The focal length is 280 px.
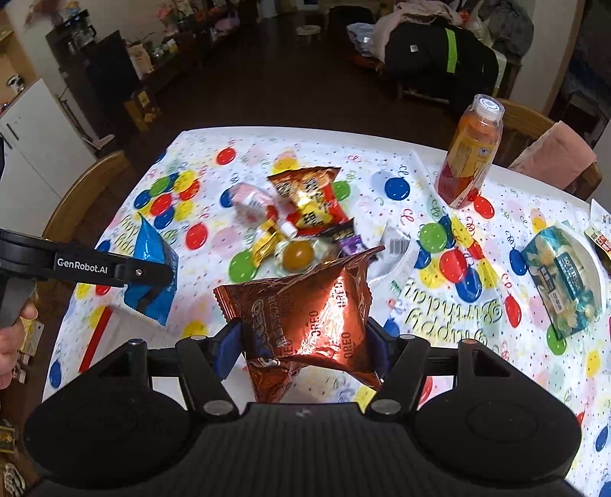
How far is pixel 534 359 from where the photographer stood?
278 millimetres

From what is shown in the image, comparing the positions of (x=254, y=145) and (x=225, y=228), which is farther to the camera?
(x=254, y=145)

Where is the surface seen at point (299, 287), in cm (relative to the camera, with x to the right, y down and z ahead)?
(-0.1, 1.4, 12.5)

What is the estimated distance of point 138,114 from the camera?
180.5cm

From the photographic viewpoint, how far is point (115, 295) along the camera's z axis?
39.3 cm

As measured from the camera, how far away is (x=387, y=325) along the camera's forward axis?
338 mm

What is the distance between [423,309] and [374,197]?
7.49 inches

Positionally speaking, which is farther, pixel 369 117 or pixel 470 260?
pixel 369 117

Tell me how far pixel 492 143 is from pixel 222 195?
42.8cm

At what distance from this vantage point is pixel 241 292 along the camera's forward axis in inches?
5.51

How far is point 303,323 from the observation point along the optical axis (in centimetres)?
11.7

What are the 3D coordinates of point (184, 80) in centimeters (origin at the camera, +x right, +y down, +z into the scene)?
(-118.1, -173.6, 229.2)

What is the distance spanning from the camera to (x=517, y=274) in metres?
0.343

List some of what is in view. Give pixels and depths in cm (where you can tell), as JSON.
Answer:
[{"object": "orange juice bottle", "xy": [472, 153], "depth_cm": 31.6}, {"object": "teal tissue pack", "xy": [561, 283]}, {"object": "copper Oreo packet", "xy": [302, 306], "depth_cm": 12.1}, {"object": "round caramel-coloured sweet", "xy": [299, 255], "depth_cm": 37.0}]

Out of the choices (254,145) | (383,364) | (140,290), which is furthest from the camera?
(254,145)

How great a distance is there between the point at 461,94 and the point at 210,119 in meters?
1.707

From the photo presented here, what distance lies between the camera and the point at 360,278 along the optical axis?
0.126m

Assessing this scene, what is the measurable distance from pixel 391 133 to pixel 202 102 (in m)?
1.500
